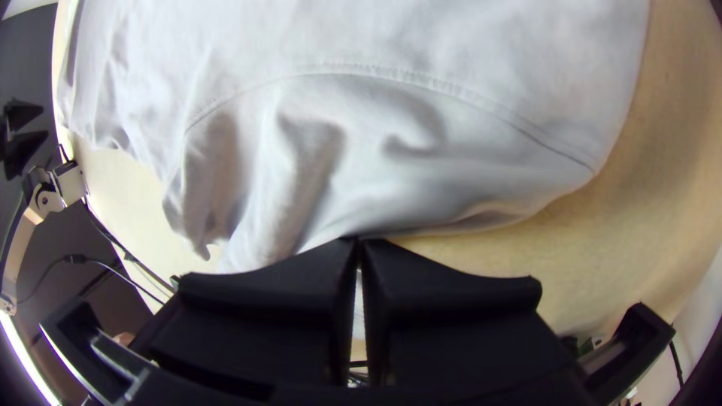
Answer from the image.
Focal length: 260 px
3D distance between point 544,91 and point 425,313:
3.2 inches
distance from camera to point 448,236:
4.1 inches
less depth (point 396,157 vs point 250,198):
point 396,157
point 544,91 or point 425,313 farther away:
point 544,91
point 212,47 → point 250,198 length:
3.0 inches
